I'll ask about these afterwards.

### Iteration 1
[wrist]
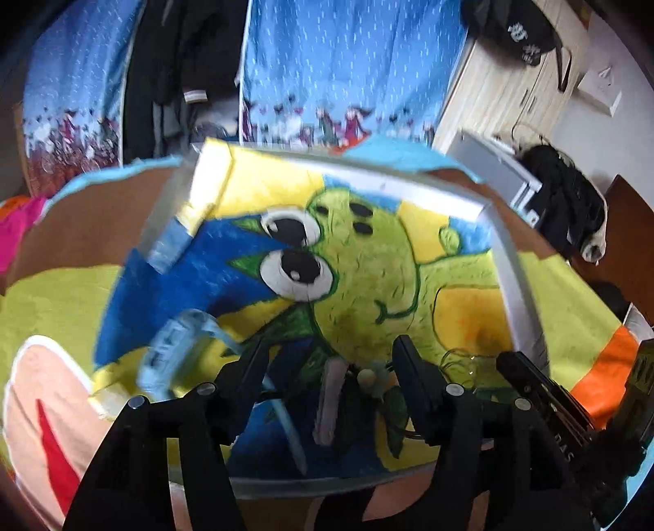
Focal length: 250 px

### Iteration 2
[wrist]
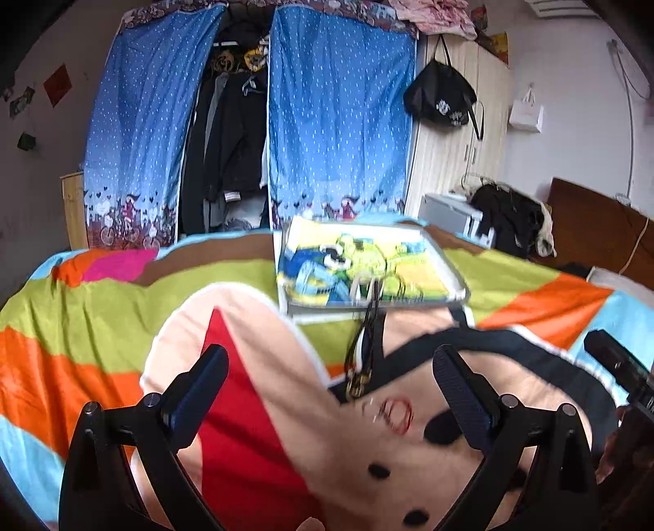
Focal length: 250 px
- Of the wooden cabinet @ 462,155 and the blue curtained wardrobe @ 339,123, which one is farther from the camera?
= wooden cabinet
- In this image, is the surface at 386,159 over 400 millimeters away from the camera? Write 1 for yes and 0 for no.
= 1
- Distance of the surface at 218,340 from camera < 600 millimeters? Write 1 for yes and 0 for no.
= 1
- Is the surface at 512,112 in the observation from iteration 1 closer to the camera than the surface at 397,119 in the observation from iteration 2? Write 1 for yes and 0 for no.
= 1
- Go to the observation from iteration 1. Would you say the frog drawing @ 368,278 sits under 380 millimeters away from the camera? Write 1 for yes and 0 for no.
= 1
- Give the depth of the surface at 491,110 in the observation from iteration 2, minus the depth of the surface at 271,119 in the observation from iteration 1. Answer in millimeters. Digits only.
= 389
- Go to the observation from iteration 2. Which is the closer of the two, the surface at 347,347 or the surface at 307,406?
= surface at 307,406
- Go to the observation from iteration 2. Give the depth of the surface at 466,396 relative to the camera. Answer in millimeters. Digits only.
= 72
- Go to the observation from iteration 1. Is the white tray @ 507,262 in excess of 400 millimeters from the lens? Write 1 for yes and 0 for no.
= 0
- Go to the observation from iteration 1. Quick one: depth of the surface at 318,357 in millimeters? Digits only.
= 159
